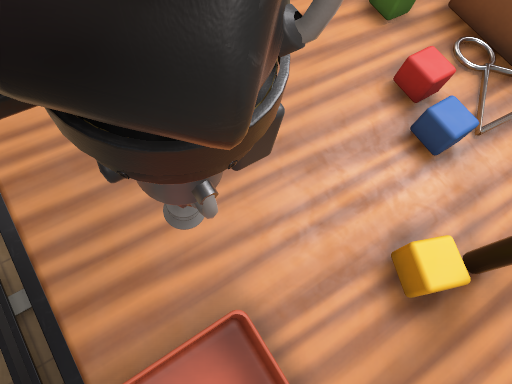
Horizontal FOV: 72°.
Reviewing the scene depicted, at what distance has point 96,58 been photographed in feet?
0.202

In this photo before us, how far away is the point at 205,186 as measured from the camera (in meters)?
0.138

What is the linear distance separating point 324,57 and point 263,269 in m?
0.340

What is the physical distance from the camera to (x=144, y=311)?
14.19 inches

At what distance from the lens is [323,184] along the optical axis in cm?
45.1

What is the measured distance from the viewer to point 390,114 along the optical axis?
0.514 meters

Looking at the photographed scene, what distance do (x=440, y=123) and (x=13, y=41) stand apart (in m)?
0.489

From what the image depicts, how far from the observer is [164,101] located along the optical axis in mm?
66

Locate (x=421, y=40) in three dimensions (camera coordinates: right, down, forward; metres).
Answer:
(0.275, -0.252, 0.589)

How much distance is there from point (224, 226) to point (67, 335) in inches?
7.41

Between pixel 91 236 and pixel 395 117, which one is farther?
pixel 395 117

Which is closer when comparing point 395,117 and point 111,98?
point 111,98

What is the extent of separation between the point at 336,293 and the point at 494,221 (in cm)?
24.5

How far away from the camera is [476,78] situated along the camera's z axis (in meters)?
0.571

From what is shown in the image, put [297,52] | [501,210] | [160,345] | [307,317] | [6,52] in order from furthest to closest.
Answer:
[297,52], [501,210], [307,317], [160,345], [6,52]

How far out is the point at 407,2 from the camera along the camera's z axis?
57.6cm

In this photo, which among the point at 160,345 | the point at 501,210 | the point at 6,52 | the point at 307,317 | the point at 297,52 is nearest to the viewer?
the point at 6,52

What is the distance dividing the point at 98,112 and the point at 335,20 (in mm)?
594

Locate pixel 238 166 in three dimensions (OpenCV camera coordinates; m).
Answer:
(-0.008, -0.011, 0.158)

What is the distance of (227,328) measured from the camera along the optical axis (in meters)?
0.360

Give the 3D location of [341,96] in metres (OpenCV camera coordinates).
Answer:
(0.124, -0.139, 0.515)

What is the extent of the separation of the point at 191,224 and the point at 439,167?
16.08 inches

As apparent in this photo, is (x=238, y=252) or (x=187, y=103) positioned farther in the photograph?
(x=238, y=252)
